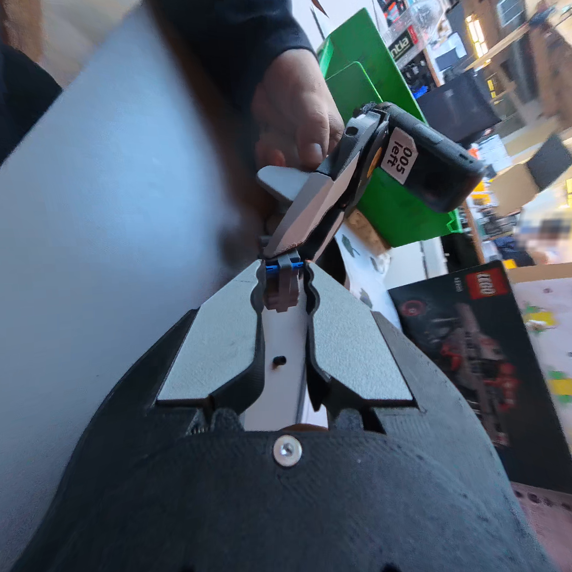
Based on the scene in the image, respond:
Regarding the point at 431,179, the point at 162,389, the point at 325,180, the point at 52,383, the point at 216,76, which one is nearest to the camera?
the point at 162,389

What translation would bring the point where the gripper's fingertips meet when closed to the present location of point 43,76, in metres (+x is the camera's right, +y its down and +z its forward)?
(-0.161, -0.126, 0.008)

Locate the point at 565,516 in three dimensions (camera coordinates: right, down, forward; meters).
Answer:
(0.215, 0.178, 0.185)

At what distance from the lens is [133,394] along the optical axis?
0.064m

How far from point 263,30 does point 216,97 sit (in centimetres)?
7.1

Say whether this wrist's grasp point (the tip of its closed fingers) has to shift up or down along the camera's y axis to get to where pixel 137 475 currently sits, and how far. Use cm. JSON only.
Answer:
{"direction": "down", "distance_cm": 5.0}

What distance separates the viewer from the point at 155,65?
197 mm

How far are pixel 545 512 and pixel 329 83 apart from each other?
1.404 feet

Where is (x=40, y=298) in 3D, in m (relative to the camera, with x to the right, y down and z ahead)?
(-0.117, 0.006, 0.114)

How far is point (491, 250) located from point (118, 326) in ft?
7.407

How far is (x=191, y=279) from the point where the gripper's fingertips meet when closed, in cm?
6.8

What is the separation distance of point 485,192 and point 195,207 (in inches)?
94.83

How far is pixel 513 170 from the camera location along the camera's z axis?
1.705 metres

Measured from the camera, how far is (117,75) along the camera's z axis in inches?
6.78

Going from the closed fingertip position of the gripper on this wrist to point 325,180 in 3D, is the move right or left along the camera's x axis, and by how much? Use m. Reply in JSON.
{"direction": "right", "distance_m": 0.025}

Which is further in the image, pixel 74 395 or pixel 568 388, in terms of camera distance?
pixel 568 388

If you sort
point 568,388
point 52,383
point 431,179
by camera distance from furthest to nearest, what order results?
point 568,388 > point 431,179 > point 52,383

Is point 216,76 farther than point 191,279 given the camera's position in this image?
Yes

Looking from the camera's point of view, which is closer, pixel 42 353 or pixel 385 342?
pixel 385 342

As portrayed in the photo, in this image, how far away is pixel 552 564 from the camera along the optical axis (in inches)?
1.57

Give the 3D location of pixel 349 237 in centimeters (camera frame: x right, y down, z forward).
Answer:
(8.7, -6.6, 32.6)

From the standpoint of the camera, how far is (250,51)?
197 mm

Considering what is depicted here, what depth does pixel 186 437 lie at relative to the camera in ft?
0.170

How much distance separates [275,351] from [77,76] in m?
0.229

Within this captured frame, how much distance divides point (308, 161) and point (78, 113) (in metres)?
0.149

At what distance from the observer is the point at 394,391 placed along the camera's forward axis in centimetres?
6.6

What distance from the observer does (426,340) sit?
287 mm
